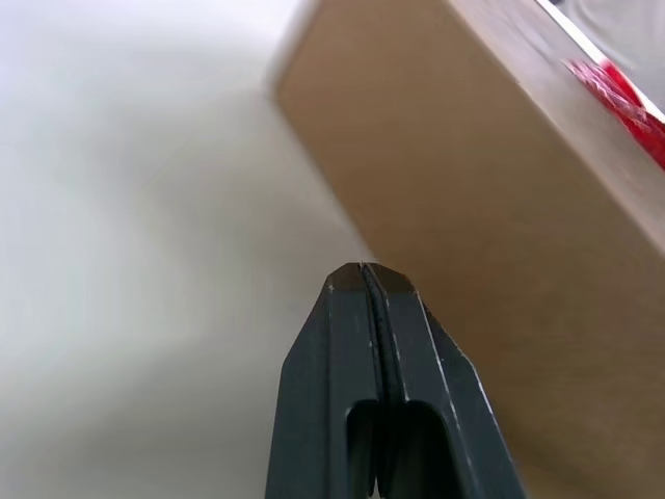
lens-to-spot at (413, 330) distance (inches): 2.6
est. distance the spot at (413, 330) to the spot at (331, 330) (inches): 0.5
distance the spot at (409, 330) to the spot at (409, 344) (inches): 0.1
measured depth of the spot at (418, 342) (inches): 2.5
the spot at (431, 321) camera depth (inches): 2.7
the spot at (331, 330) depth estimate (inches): 2.6
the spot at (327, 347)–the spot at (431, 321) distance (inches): 0.7
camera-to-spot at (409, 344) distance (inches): 2.5
